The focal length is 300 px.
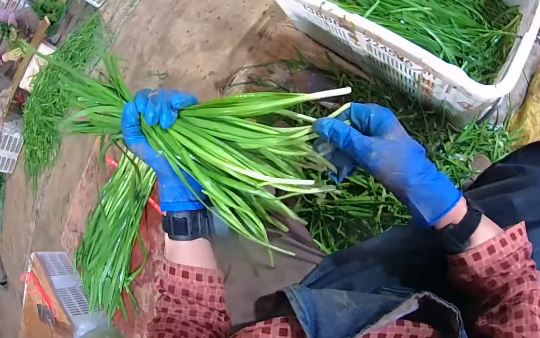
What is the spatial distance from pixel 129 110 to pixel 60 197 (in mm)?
1499

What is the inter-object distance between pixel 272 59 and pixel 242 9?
0.310m

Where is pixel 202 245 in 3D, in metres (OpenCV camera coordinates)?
(-0.082, 0.095, 0.351)

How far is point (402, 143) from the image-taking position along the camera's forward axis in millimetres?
251

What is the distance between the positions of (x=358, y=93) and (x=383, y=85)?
0.259 feet

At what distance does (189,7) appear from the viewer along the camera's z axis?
3.727ft

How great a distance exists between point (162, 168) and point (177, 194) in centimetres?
3.5

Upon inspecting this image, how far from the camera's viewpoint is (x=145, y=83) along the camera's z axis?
113.9 centimetres

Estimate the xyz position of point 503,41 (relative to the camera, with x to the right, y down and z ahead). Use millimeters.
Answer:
(566, -289, 499)

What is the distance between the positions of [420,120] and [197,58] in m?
0.837

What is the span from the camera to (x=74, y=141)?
1.300 meters

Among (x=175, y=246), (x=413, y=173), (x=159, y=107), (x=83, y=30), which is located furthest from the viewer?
(x=83, y=30)

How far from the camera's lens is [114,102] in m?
0.315

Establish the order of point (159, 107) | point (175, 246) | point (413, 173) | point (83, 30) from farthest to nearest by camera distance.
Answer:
point (83, 30), point (175, 246), point (159, 107), point (413, 173)

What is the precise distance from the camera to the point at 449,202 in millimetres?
246

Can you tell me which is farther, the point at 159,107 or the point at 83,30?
the point at 83,30

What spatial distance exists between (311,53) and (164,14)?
0.822m

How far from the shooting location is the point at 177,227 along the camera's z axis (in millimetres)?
340

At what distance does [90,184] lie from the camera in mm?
688

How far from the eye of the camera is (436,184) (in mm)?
253

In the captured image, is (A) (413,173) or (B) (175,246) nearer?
(A) (413,173)

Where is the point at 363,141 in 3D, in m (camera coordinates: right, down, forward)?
(0.085, -0.024, 0.260)
